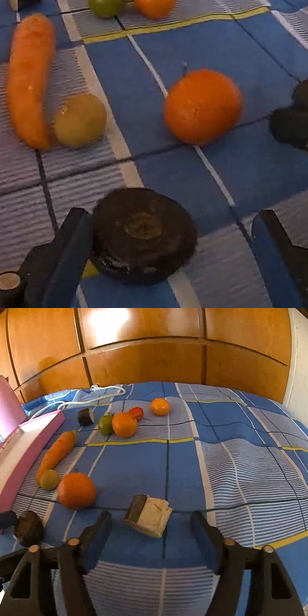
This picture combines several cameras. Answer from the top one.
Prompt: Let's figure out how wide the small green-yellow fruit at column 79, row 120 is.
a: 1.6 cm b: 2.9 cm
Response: b: 2.9 cm

